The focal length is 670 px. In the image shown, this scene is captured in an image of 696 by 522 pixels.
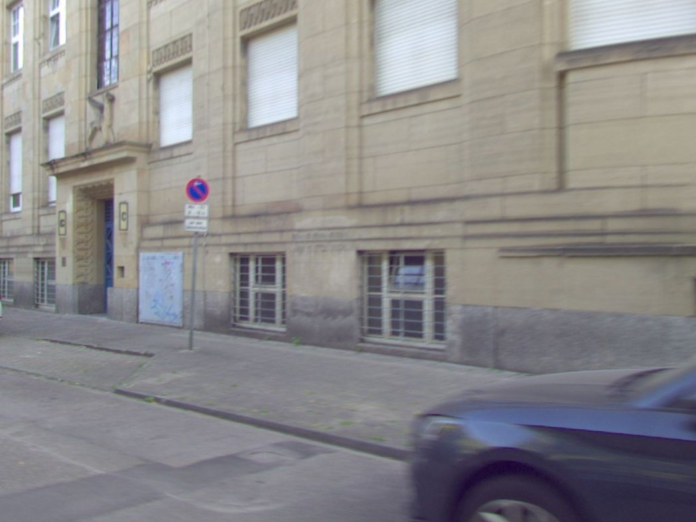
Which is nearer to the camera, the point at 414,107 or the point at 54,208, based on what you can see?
the point at 414,107

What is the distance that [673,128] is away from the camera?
773 centimetres

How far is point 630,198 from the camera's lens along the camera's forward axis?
25.8ft

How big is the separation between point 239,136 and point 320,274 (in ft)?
11.9

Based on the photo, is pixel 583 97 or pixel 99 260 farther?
pixel 99 260

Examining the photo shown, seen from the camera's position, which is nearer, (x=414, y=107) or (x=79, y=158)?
(x=414, y=107)

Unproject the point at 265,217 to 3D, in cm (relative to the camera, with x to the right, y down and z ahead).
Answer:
(-151, -77, 1208)

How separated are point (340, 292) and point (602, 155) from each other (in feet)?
14.4

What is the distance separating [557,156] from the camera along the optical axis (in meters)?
8.44

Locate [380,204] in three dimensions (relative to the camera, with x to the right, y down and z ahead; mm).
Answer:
(499, -838, 10215)

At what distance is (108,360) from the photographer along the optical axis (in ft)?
35.5

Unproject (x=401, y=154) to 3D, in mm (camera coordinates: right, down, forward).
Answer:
(803, -1570, 10146)

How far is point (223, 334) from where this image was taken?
12.8 metres

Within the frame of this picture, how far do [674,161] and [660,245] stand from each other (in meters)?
1.06

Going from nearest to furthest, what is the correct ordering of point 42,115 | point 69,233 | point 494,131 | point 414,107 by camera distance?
point 494,131, point 414,107, point 69,233, point 42,115

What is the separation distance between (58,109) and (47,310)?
18.7 ft

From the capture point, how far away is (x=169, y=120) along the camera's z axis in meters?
15.0

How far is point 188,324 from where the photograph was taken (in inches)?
538

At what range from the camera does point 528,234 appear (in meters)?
8.46

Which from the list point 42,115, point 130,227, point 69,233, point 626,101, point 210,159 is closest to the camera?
point 626,101

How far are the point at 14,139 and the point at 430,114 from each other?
1744 centimetres

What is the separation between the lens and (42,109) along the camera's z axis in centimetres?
1977

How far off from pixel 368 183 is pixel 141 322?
709 cm
